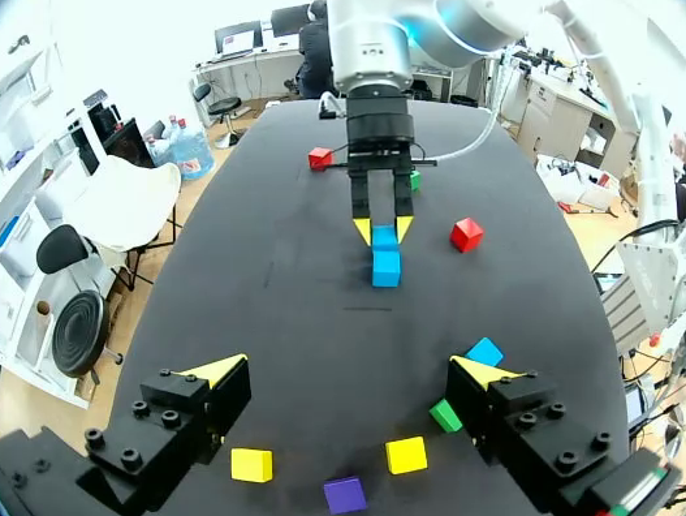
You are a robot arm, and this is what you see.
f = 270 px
### I'm trying to tell which is farther from the camera, the point at [323, 494] or the point at [228, 239].
A: the point at [323, 494] B: the point at [228, 239]
B: the point at [228, 239]

### Tell which is farther away: the point at [356, 133] or the point at [249, 304].
A: the point at [356, 133] B: the point at [249, 304]
B: the point at [249, 304]

### Could you estimate how far the point at [220, 327] is from the camera?
A: 47.9cm B: 29.8cm
B: 29.8cm

### Is the point at [165, 361] set back farther from the camera than the point at [427, 133]?
A: No B: Yes
A: No

